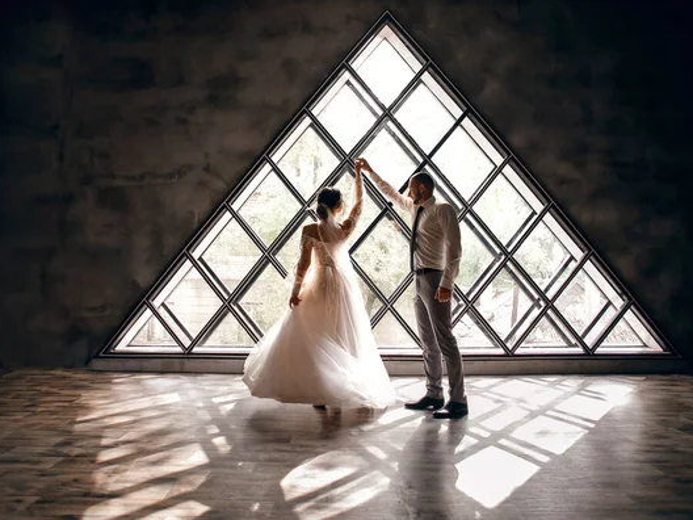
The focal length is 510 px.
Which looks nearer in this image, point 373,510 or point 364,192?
point 373,510

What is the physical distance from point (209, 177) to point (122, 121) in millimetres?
888

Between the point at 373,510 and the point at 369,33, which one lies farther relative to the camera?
the point at 369,33

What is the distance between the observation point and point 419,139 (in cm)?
423

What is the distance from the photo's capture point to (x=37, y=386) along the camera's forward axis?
3787mm

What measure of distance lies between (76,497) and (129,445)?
1.85 feet

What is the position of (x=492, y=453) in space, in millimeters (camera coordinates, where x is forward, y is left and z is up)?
(2531, -734, -970)

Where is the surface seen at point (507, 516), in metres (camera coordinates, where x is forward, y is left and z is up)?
(1.90, -0.61, -0.97)

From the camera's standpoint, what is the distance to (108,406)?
3.32 m

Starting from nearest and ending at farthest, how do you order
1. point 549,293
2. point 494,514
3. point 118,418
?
point 494,514 → point 118,418 → point 549,293

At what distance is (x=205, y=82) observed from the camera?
4371mm

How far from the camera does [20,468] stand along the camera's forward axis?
2.37m

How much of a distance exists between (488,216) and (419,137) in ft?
2.88

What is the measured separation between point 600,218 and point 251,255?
2960mm

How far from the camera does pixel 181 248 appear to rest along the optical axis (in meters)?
4.30

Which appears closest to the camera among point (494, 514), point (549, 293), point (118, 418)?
point (494, 514)

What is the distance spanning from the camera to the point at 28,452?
100 inches

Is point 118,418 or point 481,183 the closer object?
point 118,418

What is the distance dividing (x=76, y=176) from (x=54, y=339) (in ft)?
4.53

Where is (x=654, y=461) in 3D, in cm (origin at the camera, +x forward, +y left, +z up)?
(242, -149, -97)

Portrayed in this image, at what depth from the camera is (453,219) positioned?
3.14 meters

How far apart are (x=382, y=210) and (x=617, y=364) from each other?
2338 millimetres

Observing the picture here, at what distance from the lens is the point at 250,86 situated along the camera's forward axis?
4346 millimetres
